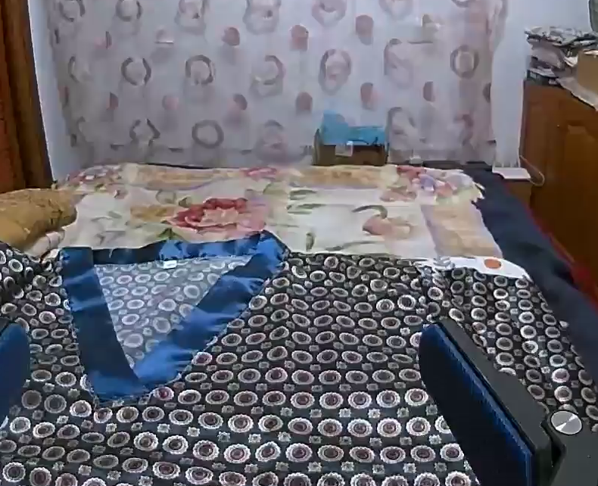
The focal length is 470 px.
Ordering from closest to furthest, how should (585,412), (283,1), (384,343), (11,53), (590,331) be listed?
(585,412) < (384,343) < (590,331) < (11,53) < (283,1)

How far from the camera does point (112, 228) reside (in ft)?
3.72

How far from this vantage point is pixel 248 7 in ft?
6.22

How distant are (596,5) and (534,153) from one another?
2.591ft

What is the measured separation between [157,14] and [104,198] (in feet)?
3.66

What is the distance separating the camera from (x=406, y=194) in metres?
1.30

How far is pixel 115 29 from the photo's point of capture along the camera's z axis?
1.94 metres

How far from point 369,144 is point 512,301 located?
5.228 ft

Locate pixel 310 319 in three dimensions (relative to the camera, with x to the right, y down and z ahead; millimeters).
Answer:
(11, 66, 403)

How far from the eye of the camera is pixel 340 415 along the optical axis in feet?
1.01

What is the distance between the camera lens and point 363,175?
56.43 inches

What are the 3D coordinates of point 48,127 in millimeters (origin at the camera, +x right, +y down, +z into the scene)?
(-1247, -563, 2067)

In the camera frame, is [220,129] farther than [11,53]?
Yes

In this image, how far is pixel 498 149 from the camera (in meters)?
2.11

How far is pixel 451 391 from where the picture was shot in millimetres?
102

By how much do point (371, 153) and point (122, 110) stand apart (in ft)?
3.97

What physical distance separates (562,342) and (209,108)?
6.520ft

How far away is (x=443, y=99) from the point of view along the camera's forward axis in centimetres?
200.8

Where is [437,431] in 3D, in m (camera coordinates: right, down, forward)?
(0.095, 0.126, 0.289)

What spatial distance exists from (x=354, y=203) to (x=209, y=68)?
1163 millimetres

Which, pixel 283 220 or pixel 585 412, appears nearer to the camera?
pixel 585 412

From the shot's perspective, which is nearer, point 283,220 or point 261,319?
point 261,319

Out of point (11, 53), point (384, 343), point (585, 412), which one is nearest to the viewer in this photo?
point (585, 412)
